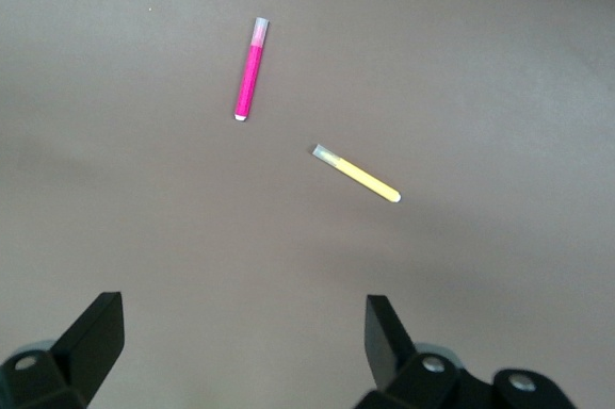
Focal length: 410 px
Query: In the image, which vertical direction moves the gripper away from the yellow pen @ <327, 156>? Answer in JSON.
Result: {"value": "down"}
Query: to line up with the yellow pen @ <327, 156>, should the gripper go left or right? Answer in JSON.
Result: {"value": "right"}
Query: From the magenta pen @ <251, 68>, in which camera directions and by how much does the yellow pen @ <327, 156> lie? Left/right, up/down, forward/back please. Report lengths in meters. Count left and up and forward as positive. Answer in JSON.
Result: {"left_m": -0.101, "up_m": -0.113, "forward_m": 0.016}
